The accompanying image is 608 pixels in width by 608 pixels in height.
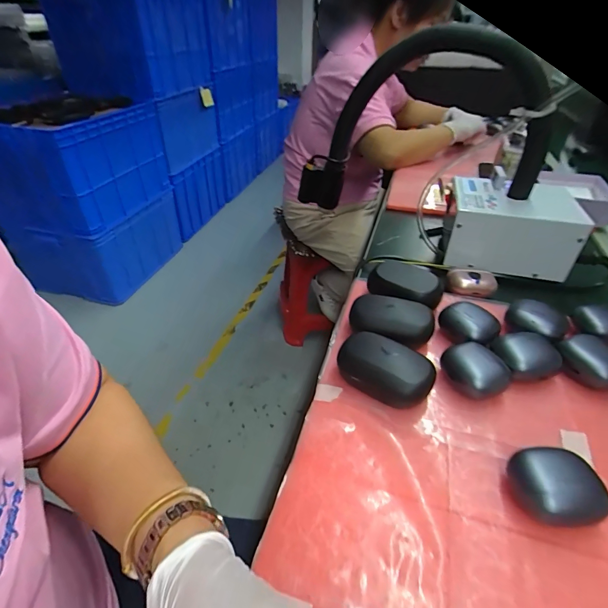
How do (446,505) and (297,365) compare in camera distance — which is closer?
(446,505)

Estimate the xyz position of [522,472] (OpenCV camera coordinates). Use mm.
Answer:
(152, 117, 248)

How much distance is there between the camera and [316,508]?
253mm

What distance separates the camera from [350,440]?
29.6 centimetres

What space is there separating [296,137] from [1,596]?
1026mm

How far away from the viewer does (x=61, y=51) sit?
1.416 m

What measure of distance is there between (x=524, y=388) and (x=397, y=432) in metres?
0.134

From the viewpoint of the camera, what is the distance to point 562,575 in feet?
0.729

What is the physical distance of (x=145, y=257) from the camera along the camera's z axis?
161.9cm

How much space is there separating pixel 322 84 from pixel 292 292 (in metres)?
0.691

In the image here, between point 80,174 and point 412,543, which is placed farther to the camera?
point 80,174

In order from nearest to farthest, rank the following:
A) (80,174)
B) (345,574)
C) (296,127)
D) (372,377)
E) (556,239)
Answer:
(345,574), (372,377), (556,239), (296,127), (80,174)

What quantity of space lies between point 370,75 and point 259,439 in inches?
38.32

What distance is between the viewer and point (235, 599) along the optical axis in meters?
0.166

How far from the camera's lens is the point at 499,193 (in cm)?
47.9

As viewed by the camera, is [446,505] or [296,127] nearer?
[446,505]

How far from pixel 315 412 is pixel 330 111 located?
0.825 metres

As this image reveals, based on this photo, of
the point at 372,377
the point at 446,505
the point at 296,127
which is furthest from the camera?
the point at 296,127

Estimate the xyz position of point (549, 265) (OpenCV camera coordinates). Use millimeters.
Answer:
(312, -49, 454)

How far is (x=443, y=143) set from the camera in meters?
0.864

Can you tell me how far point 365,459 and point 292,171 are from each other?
93.9 cm

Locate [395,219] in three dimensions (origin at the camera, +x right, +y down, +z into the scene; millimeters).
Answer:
(164, -151, 643)

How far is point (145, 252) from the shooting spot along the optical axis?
1612 millimetres
